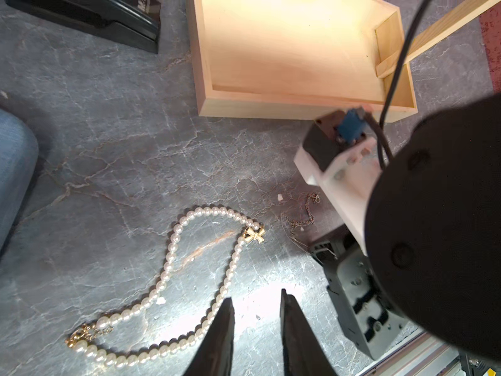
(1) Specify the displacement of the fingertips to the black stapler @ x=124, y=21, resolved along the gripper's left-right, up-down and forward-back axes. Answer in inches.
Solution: 4.1 inches left, 4.8 inches up, 5.5 inches forward.
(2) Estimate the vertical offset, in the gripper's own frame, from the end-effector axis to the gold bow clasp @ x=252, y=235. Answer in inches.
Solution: 1.9 inches down.
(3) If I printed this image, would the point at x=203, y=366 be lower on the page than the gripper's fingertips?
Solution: Yes.
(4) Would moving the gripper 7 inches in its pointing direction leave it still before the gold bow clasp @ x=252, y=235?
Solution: No.
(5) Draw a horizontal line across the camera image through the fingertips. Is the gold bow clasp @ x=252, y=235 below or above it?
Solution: Above.
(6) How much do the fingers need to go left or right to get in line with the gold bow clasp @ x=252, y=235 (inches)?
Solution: 0.3 inches left.
